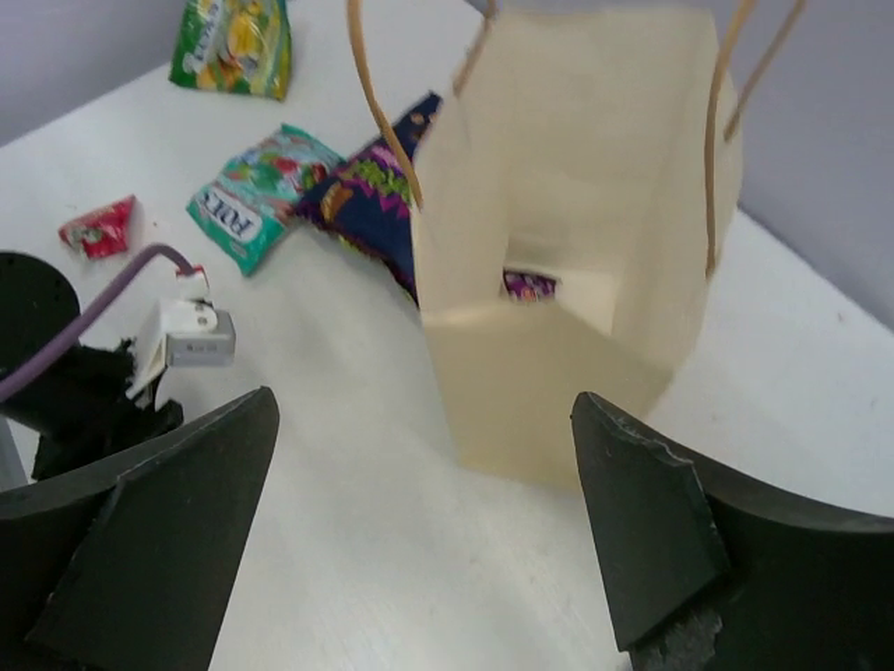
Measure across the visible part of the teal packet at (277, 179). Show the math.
Real size ≈ 16.4 cm
Edge pixels: (215, 242), (318, 139)
Apparent size = √((318 - 215)² + (242 - 139)²) = 146 px
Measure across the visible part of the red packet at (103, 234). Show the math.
Real size ≈ 5.5 cm
Edge pixels: (94, 209), (112, 255)
Apparent size = √((112 - 94)² + (255 - 209)²) = 49 px
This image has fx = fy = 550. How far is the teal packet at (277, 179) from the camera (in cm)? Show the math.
Depth = focal length × real size / apparent size = 550 × 16.4 / 146 = 61.8 cm
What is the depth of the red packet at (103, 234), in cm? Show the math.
Depth = focal length × real size / apparent size = 550 × 5.5 / 49 = 61.7 cm
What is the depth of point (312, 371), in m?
0.513
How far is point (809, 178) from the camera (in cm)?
47.9
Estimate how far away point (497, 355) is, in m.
0.254
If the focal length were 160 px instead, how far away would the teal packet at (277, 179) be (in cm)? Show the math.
Depth = focal length × real size / apparent size = 160 × 16.4 / 146 = 18.0 cm
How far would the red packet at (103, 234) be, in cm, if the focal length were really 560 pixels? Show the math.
Depth = focal length × real size / apparent size = 560 × 5.5 / 49 = 62.9 cm
